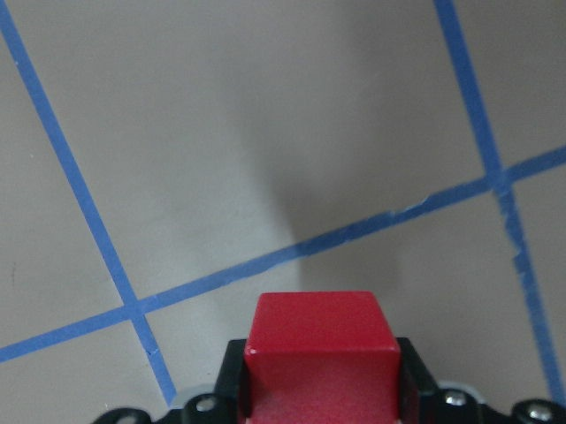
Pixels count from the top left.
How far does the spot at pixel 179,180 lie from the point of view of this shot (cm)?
24.6 centimetres
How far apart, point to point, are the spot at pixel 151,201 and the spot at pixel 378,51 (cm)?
15.9 centimetres
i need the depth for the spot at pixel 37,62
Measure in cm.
24.7 centimetres
